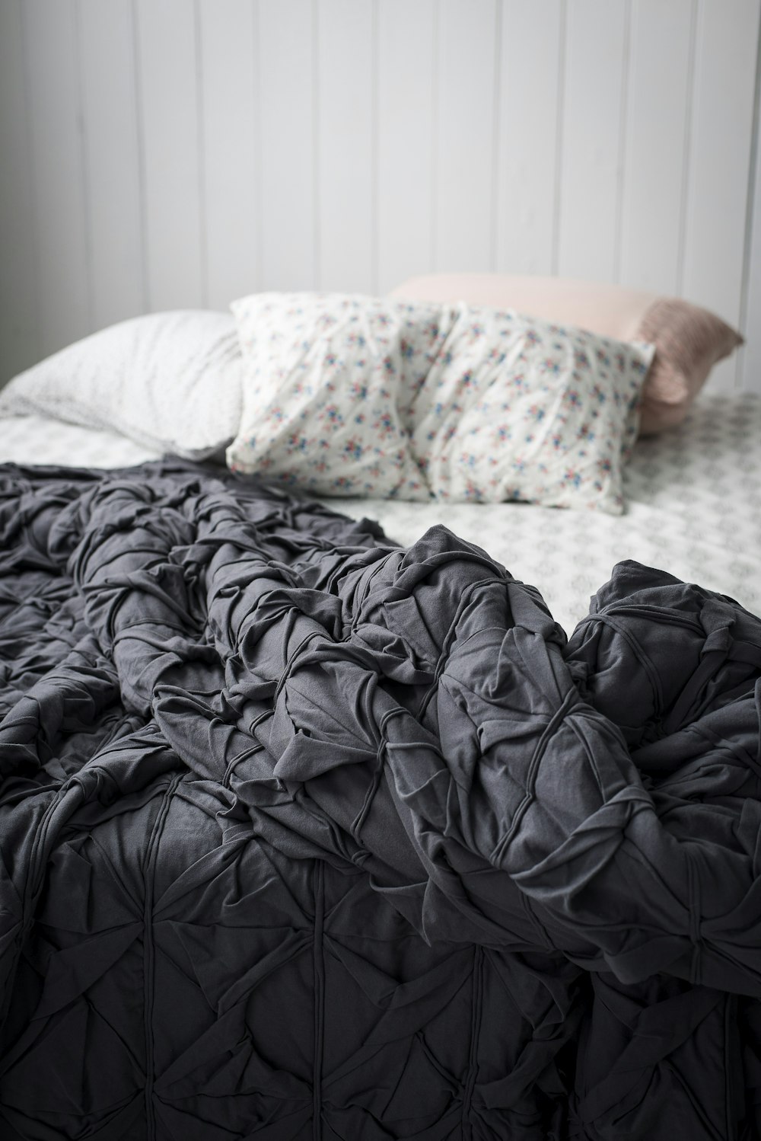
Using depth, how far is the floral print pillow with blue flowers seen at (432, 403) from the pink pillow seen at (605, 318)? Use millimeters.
The real-world distance between the floral print pillow with blue flowers seen at (432, 403) and the pink pillow seen at (605, 318) is approximately 383 mm.
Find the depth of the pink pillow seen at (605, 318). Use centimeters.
Seen from the camera, the pink pillow seen at (605, 318) lies at a depth of 258.1 cm.
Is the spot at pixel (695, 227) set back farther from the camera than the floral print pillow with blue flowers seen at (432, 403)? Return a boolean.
True
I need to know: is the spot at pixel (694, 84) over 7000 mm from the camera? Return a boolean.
False
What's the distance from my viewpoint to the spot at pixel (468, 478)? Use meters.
Looking through the camera, the spot at pixel (468, 478) is about 2.332 m away.
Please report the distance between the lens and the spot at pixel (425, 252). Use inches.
The camera sees the spot at pixel (425, 252) at a depth of 122.7 in.
